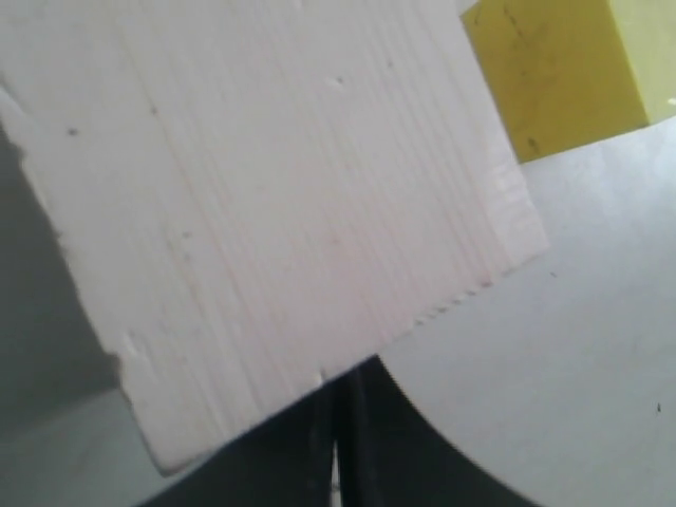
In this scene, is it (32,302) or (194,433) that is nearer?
(194,433)

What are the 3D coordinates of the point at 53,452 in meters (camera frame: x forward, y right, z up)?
(0.134, -0.072, -0.057)

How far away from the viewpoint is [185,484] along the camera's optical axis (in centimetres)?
6.2

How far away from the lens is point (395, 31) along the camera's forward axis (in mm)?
83

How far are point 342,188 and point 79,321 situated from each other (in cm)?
9.7

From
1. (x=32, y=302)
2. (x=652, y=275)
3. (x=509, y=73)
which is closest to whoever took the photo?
(x=32, y=302)

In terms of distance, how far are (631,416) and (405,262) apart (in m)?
0.189

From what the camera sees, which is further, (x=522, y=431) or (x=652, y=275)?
(x=652, y=275)

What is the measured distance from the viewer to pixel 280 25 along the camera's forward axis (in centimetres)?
7.6

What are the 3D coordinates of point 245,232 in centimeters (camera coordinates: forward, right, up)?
(7.2, -1.3, 0.0)

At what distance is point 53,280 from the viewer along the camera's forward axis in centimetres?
13.7

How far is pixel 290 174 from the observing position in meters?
0.075

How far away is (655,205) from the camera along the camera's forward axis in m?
0.232

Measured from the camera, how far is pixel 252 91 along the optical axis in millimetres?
74

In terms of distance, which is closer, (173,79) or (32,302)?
(173,79)

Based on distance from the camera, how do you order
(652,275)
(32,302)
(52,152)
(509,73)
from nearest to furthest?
1. (52,152)
2. (32,302)
3. (509,73)
4. (652,275)

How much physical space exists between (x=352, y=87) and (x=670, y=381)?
0.222 meters

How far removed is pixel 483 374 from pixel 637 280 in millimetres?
89

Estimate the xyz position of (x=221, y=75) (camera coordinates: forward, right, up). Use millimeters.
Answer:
(73, -16, 22)

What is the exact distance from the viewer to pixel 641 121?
14.7cm

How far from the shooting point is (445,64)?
0.283ft
